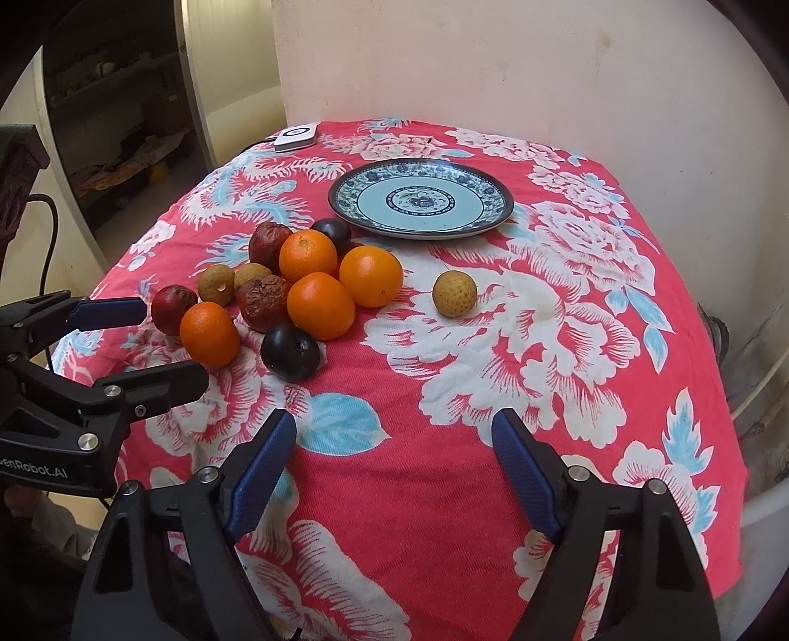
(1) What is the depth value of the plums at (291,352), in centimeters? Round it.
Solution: 13 centimeters
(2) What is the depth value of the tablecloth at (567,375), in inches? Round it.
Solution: 5 inches
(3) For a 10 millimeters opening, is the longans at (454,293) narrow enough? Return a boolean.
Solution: false
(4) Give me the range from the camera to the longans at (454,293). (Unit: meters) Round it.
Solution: 0.15 meters
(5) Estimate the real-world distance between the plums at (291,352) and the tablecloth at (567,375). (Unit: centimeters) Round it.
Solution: 13 centimeters
